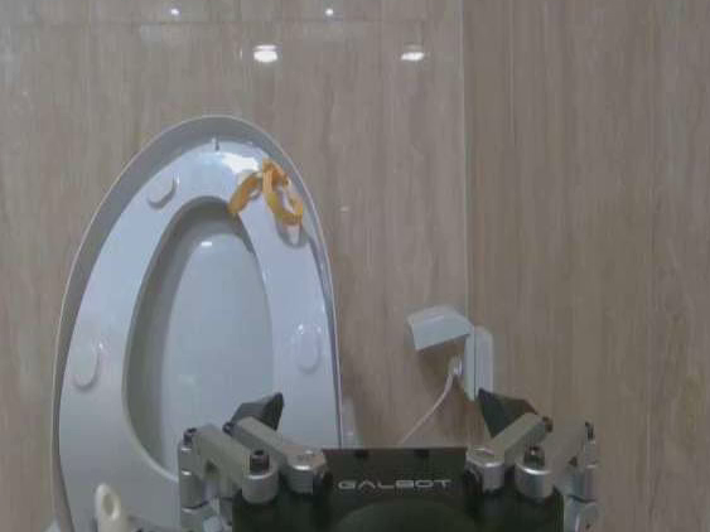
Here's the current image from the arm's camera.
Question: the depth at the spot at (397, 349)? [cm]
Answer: 91.4

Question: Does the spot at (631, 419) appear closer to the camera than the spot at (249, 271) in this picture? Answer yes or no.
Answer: Yes.

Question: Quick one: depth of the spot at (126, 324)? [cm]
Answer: 57.0

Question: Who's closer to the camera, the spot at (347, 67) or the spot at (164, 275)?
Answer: spot at (164, 275)

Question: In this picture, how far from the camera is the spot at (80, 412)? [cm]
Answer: 54.6

